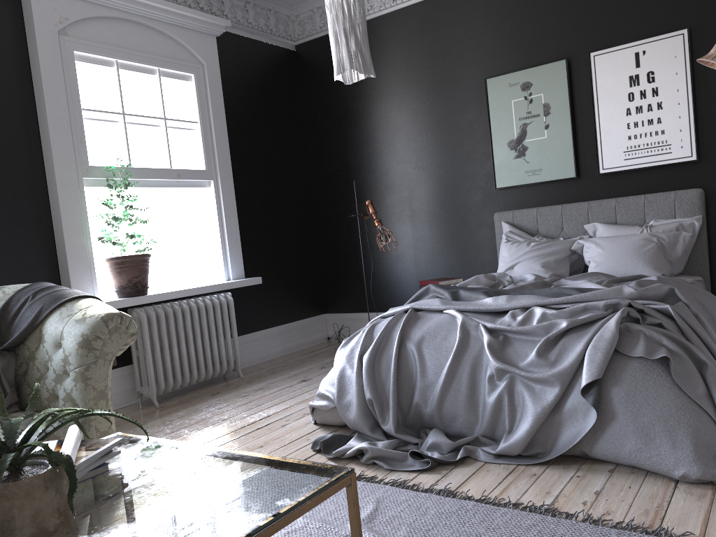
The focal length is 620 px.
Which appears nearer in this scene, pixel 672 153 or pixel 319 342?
pixel 672 153

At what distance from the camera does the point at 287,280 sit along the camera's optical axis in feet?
22.9

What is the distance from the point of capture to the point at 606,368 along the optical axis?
2976mm

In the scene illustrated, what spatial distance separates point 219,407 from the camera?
4834 millimetres

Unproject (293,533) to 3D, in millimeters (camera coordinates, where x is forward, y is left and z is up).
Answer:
(2571, 268, -1046)

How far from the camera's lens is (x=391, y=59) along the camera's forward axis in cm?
660

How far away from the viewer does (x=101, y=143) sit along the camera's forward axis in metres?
5.09

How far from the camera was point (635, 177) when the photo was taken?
5380 mm

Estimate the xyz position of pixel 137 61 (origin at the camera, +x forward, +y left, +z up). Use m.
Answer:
(5.38, 1.92, 1.90)

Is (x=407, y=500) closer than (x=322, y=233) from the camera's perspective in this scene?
Yes

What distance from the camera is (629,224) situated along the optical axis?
5.28 m

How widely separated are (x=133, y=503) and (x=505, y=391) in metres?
2.07

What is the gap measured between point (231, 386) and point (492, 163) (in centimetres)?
325

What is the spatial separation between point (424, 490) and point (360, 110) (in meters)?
4.96

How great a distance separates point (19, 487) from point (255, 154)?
5.67m

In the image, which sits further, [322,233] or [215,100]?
[322,233]

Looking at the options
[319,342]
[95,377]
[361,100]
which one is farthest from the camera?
[319,342]

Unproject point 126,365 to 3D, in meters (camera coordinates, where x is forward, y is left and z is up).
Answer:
(5.27, 1.97, -0.72)

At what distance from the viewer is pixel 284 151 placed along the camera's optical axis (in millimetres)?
7061

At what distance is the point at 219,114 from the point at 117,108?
1.11 meters

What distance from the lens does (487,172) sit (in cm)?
614

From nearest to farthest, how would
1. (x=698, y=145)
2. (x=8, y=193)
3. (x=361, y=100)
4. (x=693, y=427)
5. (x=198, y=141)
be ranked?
(x=693, y=427), (x=8, y=193), (x=698, y=145), (x=198, y=141), (x=361, y=100)

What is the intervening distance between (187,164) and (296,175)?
1.67 metres
